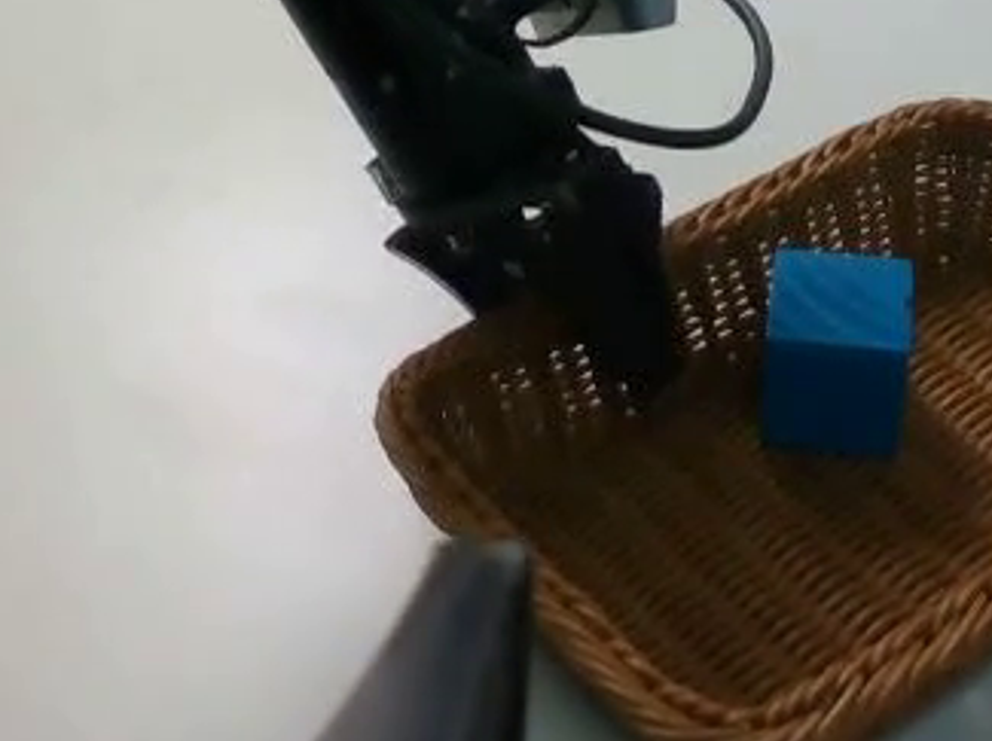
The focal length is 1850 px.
the cube aperture needed (inches): 2.0
sensor-to-cube distance (inches): 24.8
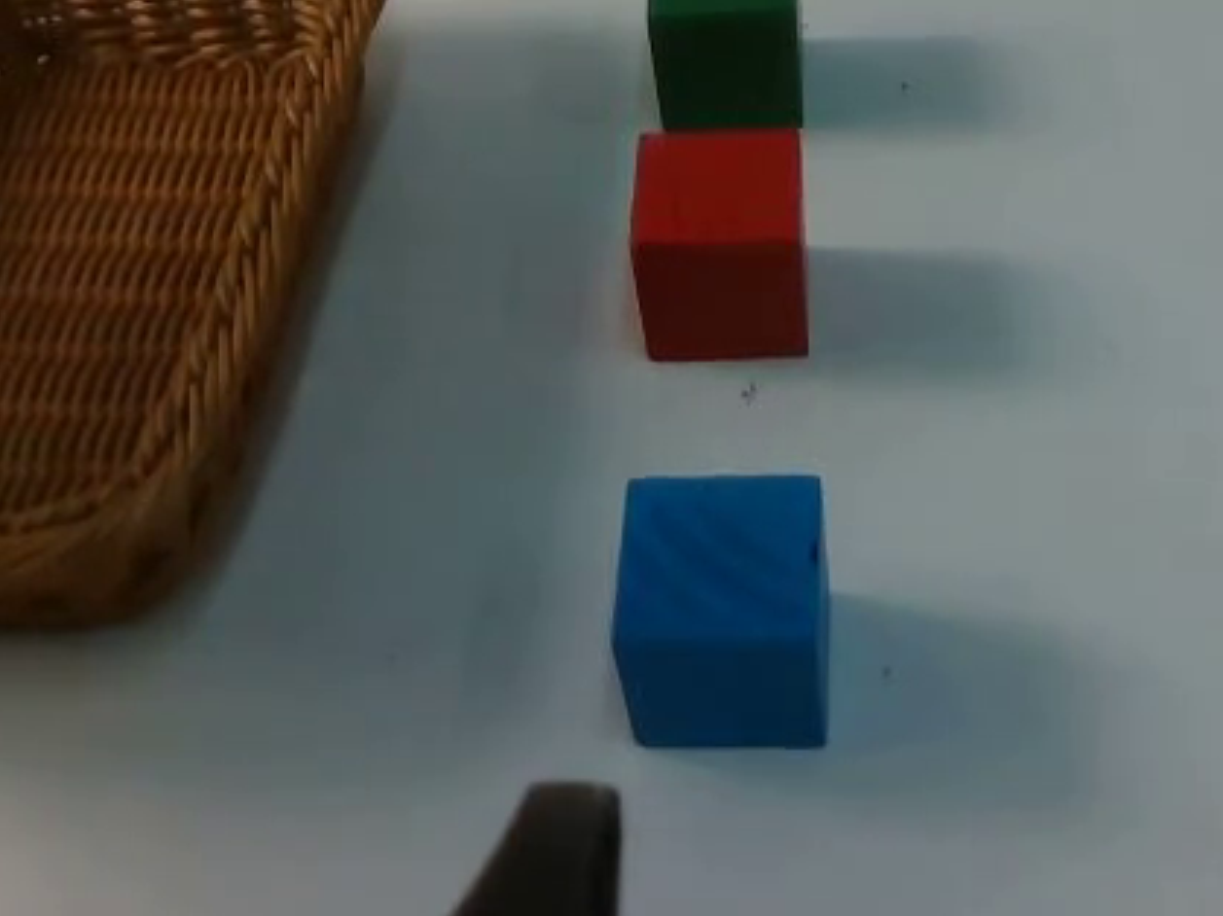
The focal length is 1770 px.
the blue cube aperture needed (inches): 2.0
sensor-to-blue cube distance (inches): 16.5
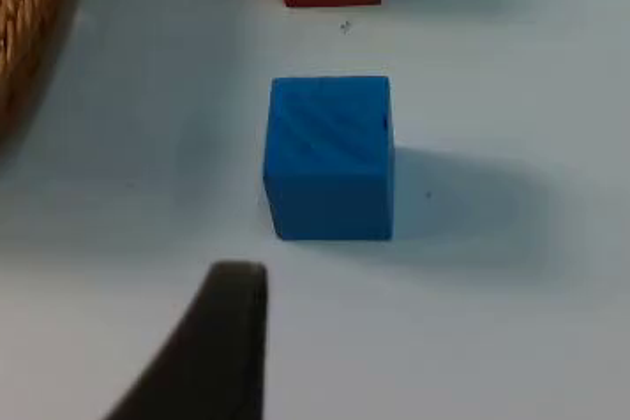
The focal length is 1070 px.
sensor-to-blue cube distance (inches): 16.5
